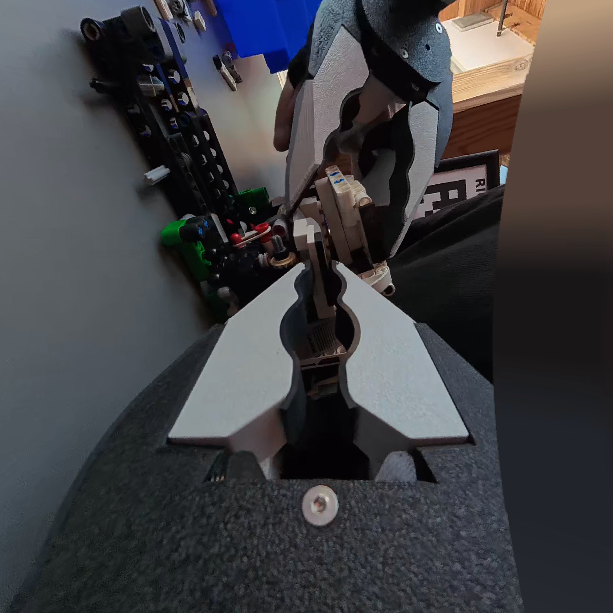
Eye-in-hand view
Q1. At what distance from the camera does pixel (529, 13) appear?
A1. 3.431 m

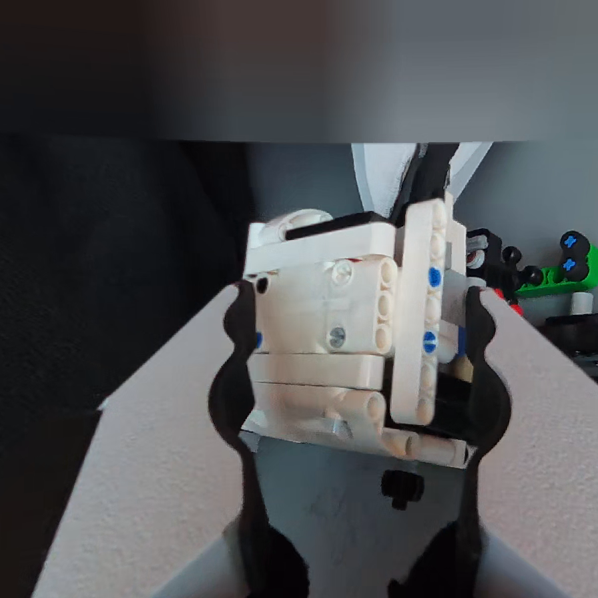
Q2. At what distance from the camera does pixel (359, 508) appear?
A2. 0.222 m

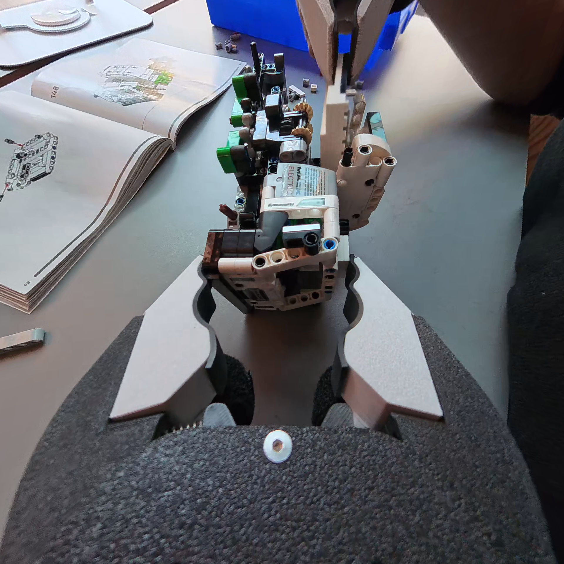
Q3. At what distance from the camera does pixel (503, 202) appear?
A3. 0.235 m

